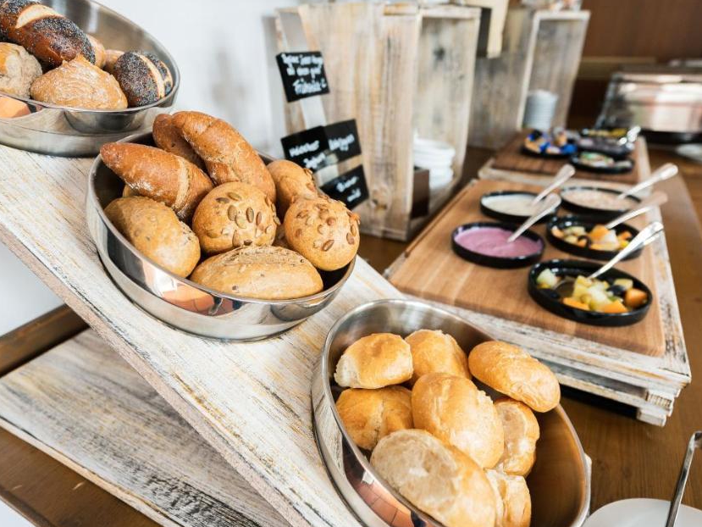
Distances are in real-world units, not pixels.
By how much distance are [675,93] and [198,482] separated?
2.78 meters

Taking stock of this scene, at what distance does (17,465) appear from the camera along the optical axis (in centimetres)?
67

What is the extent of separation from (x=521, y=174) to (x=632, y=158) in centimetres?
61

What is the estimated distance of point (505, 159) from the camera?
1.70 meters

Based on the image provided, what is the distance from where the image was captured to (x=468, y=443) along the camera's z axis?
1.45ft

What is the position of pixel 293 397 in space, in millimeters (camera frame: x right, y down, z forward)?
(-65, 151, 528)

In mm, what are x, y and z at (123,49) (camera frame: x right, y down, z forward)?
(-362, -342, 721)

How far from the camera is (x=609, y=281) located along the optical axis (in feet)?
3.07

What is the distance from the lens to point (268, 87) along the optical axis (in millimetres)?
1215

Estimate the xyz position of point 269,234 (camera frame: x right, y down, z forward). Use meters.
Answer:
(-0.10, -0.04, 0.55)

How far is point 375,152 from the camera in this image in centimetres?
117

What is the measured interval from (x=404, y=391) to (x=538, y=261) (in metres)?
0.65

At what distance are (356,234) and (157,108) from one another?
1.08 feet

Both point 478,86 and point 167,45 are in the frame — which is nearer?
point 167,45

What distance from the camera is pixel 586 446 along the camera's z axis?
0.71m

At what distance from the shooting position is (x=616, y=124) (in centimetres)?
244

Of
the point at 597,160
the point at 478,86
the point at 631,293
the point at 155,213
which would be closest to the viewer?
the point at 155,213

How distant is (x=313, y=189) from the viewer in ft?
2.18

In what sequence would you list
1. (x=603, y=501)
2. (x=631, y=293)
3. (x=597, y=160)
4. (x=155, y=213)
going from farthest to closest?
(x=597, y=160) → (x=631, y=293) → (x=603, y=501) → (x=155, y=213)

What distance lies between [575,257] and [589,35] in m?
3.14

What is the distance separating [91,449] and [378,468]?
464 mm

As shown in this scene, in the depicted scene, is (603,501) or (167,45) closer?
(603,501)

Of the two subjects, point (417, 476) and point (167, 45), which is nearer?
point (417, 476)
